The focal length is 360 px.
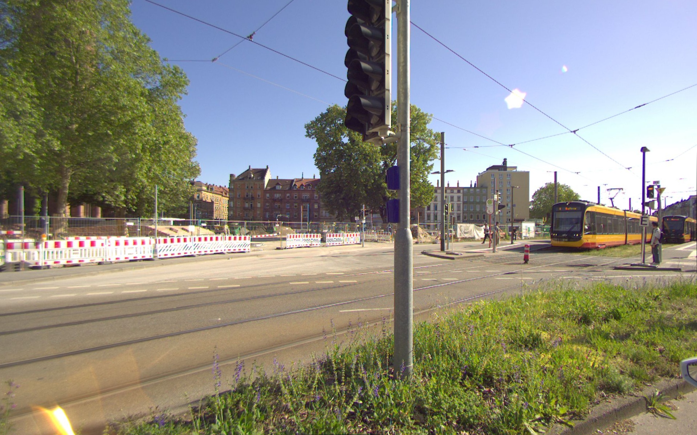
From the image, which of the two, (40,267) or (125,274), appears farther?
(40,267)

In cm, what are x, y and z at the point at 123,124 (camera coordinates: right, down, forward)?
(-1541, -622, 2418)

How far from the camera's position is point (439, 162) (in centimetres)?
2256

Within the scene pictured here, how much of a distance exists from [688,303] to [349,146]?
145ft

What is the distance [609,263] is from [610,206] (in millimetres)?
19255

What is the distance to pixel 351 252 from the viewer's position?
19914 millimetres

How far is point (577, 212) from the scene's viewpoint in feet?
81.1

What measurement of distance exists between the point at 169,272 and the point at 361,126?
35.6 ft

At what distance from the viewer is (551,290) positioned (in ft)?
23.7

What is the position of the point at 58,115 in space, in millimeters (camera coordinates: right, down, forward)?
(-20736, -7165, 25295)

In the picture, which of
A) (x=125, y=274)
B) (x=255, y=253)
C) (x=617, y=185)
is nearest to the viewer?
(x=125, y=274)

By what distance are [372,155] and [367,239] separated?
715 inches

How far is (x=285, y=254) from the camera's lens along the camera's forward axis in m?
19.4

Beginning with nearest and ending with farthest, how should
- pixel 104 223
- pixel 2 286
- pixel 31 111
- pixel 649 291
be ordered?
pixel 649 291 < pixel 2 286 < pixel 31 111 < pixel 104 223

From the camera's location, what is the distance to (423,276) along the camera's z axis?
10.7m

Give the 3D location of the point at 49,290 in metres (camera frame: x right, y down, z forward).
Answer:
(-6.94, 1.55, 8.22)

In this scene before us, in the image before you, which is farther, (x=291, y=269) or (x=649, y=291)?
(x=291, y=269)

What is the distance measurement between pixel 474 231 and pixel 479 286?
3674 cm

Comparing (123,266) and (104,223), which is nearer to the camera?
(123,266)

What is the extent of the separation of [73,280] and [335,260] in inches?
355

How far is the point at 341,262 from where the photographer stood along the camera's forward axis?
570 inches

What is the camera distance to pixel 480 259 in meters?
15.9

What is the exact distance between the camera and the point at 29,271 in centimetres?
1124
